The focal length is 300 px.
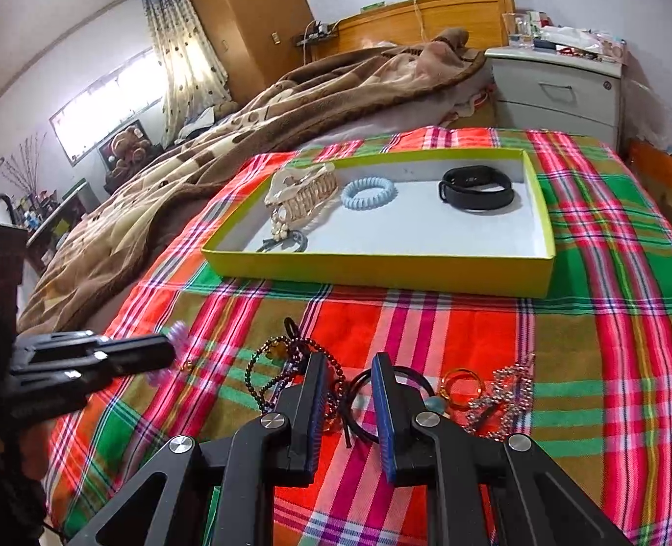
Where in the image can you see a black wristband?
(476,187)

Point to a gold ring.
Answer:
(461,387)

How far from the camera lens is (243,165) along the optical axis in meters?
0.510

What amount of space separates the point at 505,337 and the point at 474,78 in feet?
2.889

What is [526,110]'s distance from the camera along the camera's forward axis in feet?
2.134

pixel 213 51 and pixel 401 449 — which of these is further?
pixel 213 51

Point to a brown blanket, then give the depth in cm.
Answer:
[250, 120], 104.5 cm

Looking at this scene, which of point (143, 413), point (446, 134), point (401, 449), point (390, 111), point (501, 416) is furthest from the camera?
point (390, 111)

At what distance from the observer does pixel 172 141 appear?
80.25 inches

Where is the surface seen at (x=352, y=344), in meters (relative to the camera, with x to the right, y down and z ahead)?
(0.010, 0.043, 0.179)

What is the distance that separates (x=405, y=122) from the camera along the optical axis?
2.040 ft

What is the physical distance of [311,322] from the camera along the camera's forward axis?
20.0cm

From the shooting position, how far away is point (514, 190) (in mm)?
233

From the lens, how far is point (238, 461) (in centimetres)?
6.0

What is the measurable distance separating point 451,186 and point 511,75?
2.421ft

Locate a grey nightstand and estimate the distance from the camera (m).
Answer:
[554, 89], 0.536 m

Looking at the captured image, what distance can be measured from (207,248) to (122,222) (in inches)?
25.87

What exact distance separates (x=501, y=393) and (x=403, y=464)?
0.299 feet

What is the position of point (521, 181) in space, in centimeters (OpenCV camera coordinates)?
(17.4, -8.9, 23.7)

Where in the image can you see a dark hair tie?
(290, 242)

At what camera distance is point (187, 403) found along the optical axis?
0.602 ft

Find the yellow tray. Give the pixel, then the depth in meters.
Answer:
(398, 271), 0.183 meters

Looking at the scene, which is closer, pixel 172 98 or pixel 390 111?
pixel 390 111
